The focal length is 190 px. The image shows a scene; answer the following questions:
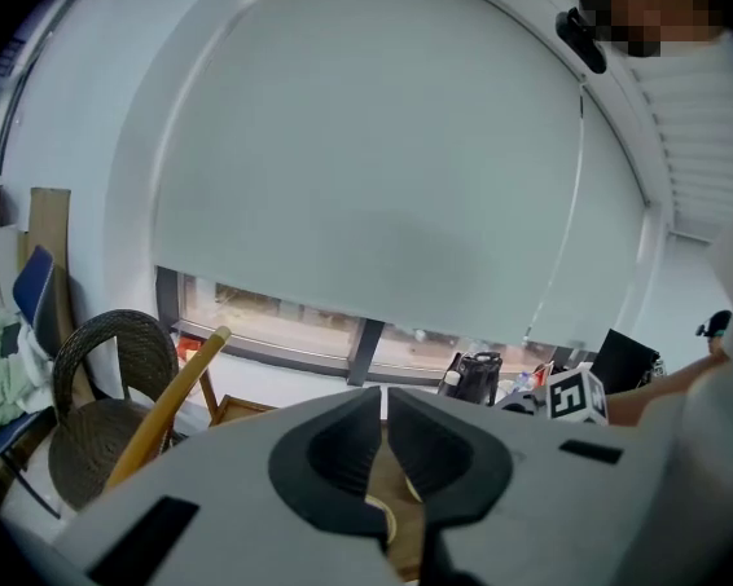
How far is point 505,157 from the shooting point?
0.569m

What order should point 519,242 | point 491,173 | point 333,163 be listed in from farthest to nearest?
1. point 519,242
2. point 491,173
3. point 333,163

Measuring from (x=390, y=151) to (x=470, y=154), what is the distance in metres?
0.301

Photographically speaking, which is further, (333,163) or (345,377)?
(345,377)

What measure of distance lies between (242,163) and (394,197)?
0.488m

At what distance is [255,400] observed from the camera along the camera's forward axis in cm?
62.7

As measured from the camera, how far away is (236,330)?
902mm

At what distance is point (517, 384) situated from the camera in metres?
0.936

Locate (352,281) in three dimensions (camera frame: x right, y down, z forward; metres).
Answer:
(-0.045, -0.039, 0.647)

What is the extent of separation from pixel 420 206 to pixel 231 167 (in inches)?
24.33

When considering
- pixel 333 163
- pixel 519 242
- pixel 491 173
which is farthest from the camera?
pixel 519 242

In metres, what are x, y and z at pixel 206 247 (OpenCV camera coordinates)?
(-0.533, -0.149, 0.551)

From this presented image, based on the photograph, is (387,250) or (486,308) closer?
(387,250)

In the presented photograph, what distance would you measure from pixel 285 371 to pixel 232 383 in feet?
0.745

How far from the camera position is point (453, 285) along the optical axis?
700 mm

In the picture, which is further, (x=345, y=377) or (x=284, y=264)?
(x=345, y=377)

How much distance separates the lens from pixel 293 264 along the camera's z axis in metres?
0.607

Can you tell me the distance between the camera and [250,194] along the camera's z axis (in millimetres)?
524

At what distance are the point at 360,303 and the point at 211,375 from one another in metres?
0.662

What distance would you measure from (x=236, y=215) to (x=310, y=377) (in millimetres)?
695

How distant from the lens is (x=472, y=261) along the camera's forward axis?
26.83 inches

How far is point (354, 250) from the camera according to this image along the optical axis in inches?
24.29

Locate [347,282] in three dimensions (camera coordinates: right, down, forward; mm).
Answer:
(-62, -34, 647)
